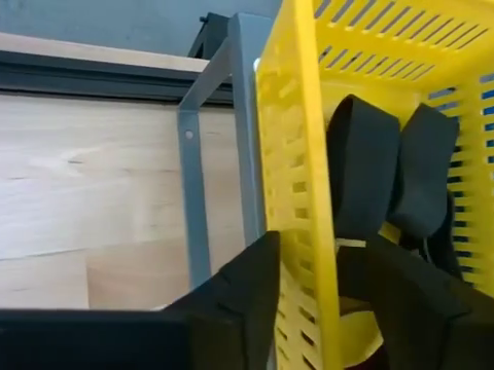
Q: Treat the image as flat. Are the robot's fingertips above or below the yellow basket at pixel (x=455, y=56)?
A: below
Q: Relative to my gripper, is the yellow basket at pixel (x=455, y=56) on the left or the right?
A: right
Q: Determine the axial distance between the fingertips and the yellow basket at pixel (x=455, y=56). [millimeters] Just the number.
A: 76
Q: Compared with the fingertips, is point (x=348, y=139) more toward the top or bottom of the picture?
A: top
